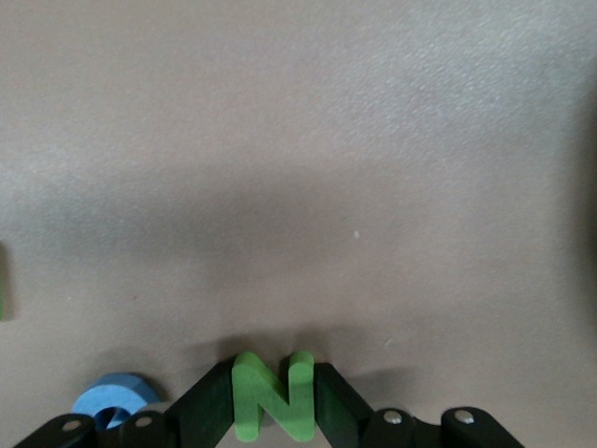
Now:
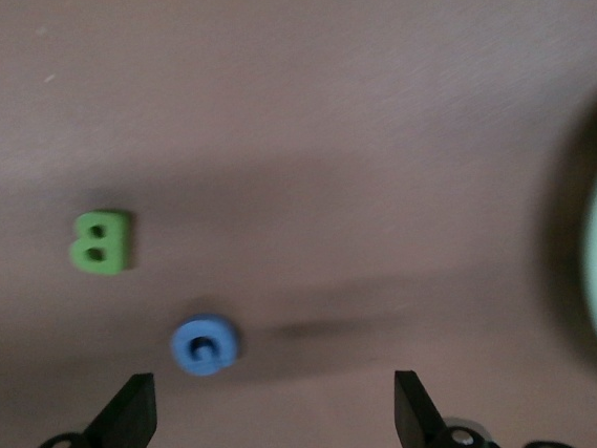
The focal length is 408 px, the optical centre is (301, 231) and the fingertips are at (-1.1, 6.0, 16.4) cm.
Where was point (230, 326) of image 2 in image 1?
[148, 387]
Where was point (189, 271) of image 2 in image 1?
[86, 316]
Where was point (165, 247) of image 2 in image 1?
[51, 286]
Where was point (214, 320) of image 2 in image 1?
[126, 382]
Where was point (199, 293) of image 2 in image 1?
[106, 346]
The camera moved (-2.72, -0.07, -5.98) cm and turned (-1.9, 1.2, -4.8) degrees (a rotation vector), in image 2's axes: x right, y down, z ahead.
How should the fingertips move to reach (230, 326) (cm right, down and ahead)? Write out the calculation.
Same point in image 1: (148, 387)
Lens distortion: small
Without the rotation = (148, 387) rotated by (1.9, -1.2, 4.8) degrees = (128, 359)
Disparity in x = 128 - 230 = -102 px
Pixels from centre = 128 - 301 = -173 px
Depth = (focal length · move right - pixels from centre · move ahead) / disparity = (408 · (-2.72) - (-173) · (-5.98)) / (-102) = (-1109.76 - 1034.54) / (-102) = -2144.3 / (-102) = 21.0 cm
Right of the camera = (x - centre x) · depth / focal length = (230 - 301) · 21.0 / 408 = -3.7 cm
Down from the camera = (y - centre y) · depth / focal length = (326 - 231) · 21.0 / 408 = 4.9 cm
Offset = (right, down, depth) - fingertips = (-3.7, 4.9, 21.0) - (-1.1, 6.0, 16.4) = (-2.6, -1.1, 4.6) cm
Would closing now pinch that exact spot? no
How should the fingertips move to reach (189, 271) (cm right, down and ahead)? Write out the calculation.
Same point in image 1: (86, 316)
Lens distortion: small
Without the rotation = (86, 316) rotated by (1.9, -1.2, 4.8) degrees = (70, 284)
Disparity in x = 70 - 189 = -119 px
Pixels from centre = 70 - 301 = -231 px
Depth = (focal length · move right - pixels from centre · move ahead) / disparity = (408 · (-2.72) - (-231) · (-5.98)) / (-119) = (-1109.76 - 1381.38) / (-119) = -2491.14 / (-119) = 20.9 cm
Right of the camera = (x - centre x) · depth / focal length = (189 - 301) · 20.9 / 408 = -5.7 cm
Down from the camera = (y - centre y) · depth / focal length = (271 - 231) · 20.9 / 408 = 2.0 cm
Offset = (right, down, depth) - fingertips = (-5.7, 2.0, 20.9) - (-1.1, 6.0, 16.4) = (-4.6, -4.0, 4.5) cm
Would closing now pinch that exact spot? no
